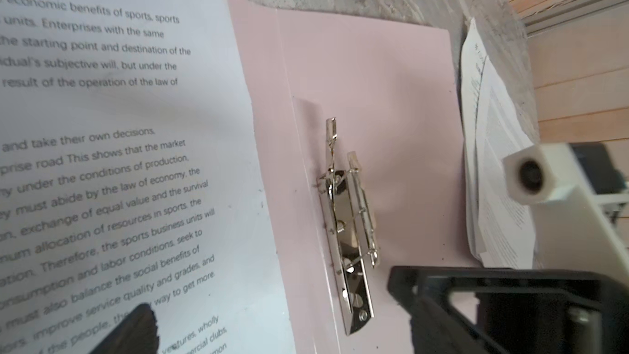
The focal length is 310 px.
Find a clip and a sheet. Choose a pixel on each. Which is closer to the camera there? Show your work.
Clip: pixel (349, 221), depth ≈ 20.2 cm
Sheet: pixel (58, 188), depth ≈ 11.4 cm
Comparison: 11.4 < 20.2
Answer: sheet
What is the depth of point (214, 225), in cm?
15.0
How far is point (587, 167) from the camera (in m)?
0.177
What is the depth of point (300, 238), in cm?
18.3
